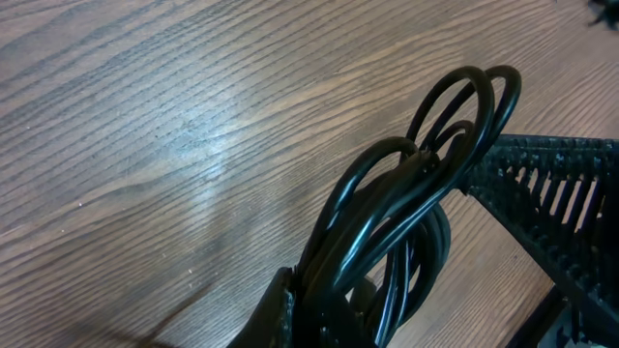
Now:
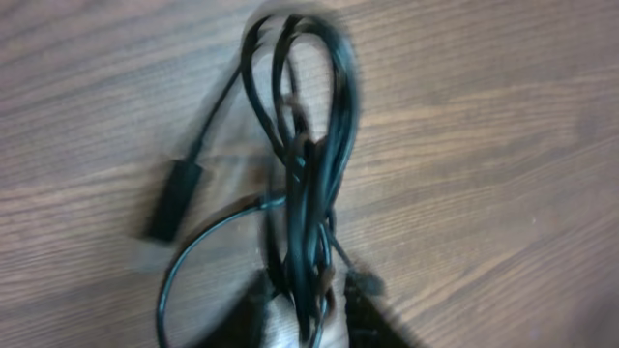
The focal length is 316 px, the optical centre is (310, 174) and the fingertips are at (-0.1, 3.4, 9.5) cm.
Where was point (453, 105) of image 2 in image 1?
[345, 75]
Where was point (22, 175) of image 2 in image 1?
out of view
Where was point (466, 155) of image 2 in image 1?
[372, 117]
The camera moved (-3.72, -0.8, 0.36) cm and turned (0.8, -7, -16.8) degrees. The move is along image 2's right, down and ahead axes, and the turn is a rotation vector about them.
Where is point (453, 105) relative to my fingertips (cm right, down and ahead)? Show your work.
Match in image 1: (345, 75)
Lens distortion: small
With the camera's turn undone = (345, 75) rotated by (-0.8, 7, 16.8) degrees = (411, 98)
Shift in x = 411 − 453 = -42 px
Pixels from centre = 411 − 310 = 101 px
Depth = (focal length × move right − pixels from centre × move ahead) ÷ shift = (316 × (-3.72) − 101 × 0.36) ÷ (-42) = (-1175.52 − 36.36) ÷ (-42) = -1211.88 ÷ (-42) = 28.9 cm
Right of the camera = (x − centre x) × depth ÷ focal length = (453 − 310) × 28.9 ÷ 316 = 13.1 cm
Down from the camera = (y − centre y) × depth ÷ focal length = (105 − 174) × 28.9 ÷ 316 = -6.3 cm
From the fingertips = (right, down, depth) − fingertips = (13.1, -6.3, 28.9) − (-0.1, 3.4, 9.5) = (13.2, -9.7, 19.4) cm
Between the fingers? no
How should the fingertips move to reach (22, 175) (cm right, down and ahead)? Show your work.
Match in image 1: out of view, so can't triangulate
Depth ≈ 19.9 cm
Right of the camera ≈ -18.4 cm
Down from the camera ≈ 0.1 cm
From the fingertips = (right, down, depth) − fingertips = (-18.4, 0.1, 19.9) − (-0.1, 3.4, 9.5) = (-18.3, -3.3, 10.4) cm
Between the fingers? no
